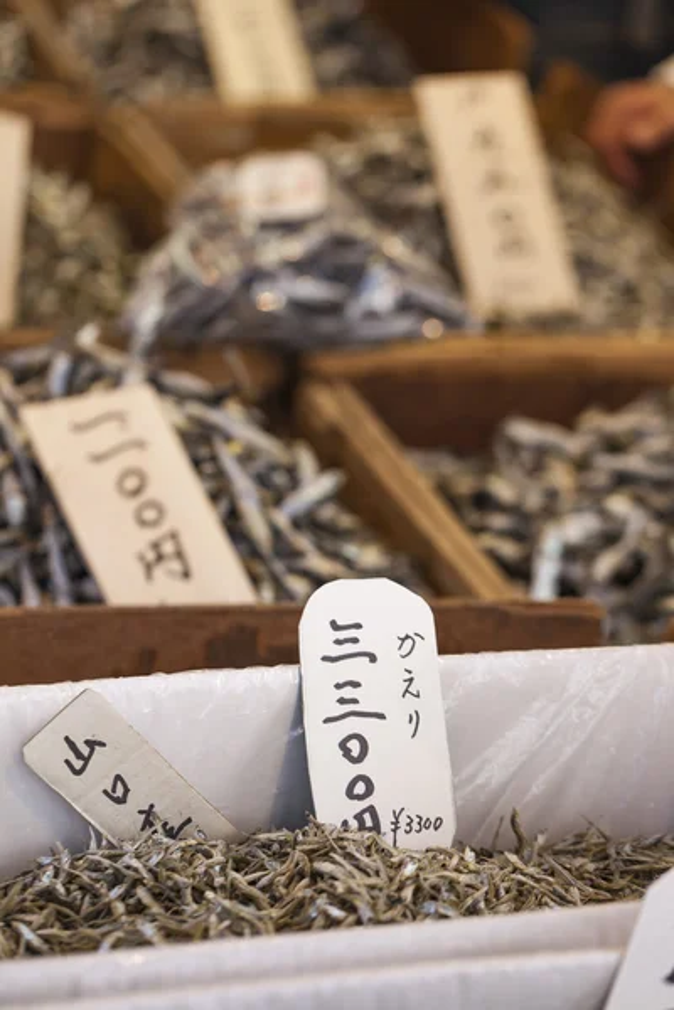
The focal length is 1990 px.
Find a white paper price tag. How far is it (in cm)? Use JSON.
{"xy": [374, 714], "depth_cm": 101.3}
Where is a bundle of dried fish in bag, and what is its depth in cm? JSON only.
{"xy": [285, 271], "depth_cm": 164.2}
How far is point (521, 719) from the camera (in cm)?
107.8
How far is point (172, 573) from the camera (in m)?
1.233
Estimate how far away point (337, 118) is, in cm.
209.6
